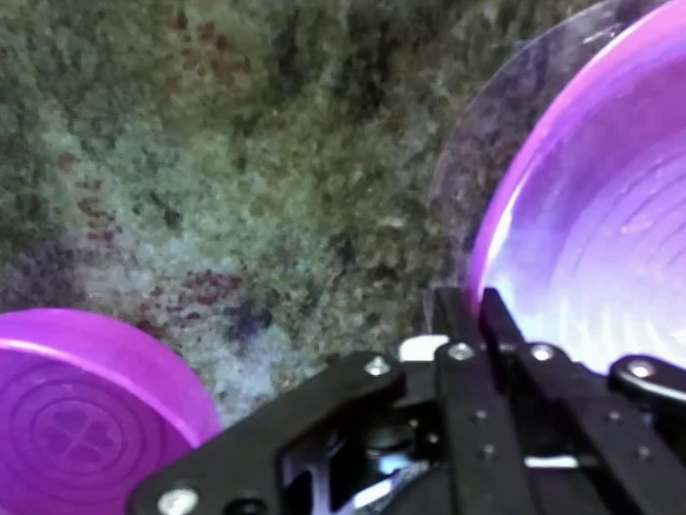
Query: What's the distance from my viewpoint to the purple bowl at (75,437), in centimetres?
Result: 20.4 cm
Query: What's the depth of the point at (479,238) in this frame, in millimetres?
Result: 169 mm
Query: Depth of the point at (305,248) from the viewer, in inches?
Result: 7.4 in
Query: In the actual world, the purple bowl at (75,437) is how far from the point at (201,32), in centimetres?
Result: 13.9 cm
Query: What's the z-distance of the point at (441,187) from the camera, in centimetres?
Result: 18.1 cm
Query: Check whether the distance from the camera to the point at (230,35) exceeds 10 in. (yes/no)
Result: no
